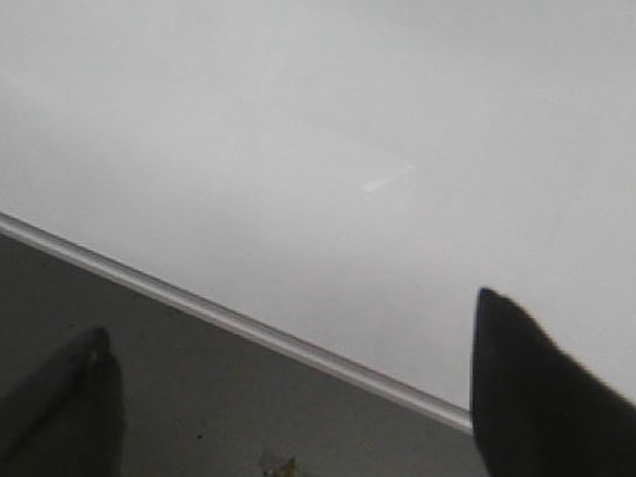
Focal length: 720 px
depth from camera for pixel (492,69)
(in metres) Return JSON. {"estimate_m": 0.319}
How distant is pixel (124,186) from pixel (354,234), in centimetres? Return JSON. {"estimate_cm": 14.4}
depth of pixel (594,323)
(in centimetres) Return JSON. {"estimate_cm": 38.0}
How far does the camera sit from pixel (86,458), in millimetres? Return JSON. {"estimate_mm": 99}
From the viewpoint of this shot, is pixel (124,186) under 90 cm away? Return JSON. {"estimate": true}
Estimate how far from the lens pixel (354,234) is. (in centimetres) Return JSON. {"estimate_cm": 39.7}
